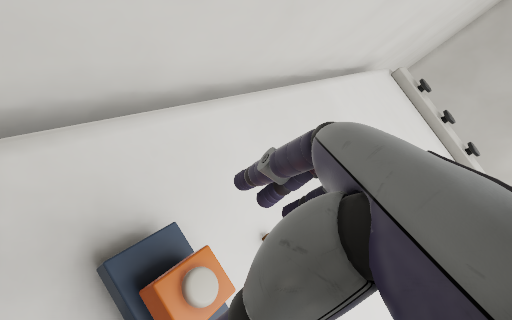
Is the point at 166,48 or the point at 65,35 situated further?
the point at 166,48

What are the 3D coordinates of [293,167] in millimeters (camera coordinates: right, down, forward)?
(20, 4, 159)

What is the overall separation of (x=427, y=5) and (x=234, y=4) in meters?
0.96

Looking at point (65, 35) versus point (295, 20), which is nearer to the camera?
point (65, 35)

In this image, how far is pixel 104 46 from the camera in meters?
0.32

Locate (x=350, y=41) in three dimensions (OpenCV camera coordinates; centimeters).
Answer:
(27.6, -34.6, 85.9)

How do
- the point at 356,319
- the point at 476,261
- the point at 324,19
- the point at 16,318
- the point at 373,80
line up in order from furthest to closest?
1. the point at 373,80
2. the point at 324,19
3. the point at 356,319
4. the point at 16,318
5. the point at 476,261

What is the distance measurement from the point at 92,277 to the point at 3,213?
8.2 cm

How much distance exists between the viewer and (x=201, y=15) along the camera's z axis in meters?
0.36

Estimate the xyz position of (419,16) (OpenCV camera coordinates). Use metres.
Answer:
(0.619, -0.543, 1.111)

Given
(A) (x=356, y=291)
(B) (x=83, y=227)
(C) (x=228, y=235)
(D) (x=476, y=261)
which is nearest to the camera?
(D) (x=476, y=261)

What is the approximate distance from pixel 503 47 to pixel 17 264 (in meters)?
3.39

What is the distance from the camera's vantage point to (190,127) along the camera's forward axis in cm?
38.9

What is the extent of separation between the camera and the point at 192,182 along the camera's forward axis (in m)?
0.35

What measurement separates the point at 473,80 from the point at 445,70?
247 mm

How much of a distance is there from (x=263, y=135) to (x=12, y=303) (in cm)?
36.1

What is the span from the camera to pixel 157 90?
461 mm

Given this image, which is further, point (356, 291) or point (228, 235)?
point (228, 235)

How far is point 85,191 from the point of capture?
267 millimetres

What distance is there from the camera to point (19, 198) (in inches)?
9.20

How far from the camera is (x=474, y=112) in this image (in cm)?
273.7

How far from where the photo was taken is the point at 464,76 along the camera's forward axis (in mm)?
2703

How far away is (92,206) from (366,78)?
1005 millimetres
